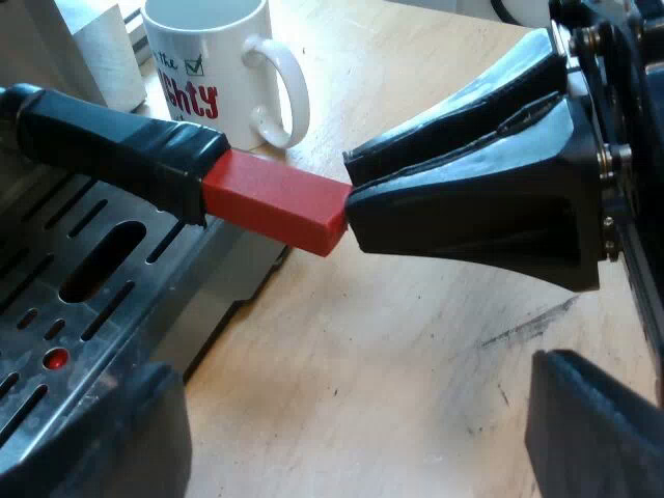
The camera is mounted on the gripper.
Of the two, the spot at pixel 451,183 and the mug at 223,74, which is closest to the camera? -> the spot at pixel 451,183
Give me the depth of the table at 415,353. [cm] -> 33.6 cm
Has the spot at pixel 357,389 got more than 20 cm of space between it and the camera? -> yes
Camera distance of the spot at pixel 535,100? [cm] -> 18.2 cm
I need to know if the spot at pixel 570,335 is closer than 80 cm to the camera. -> yes
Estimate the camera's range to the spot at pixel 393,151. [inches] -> 7.9 in
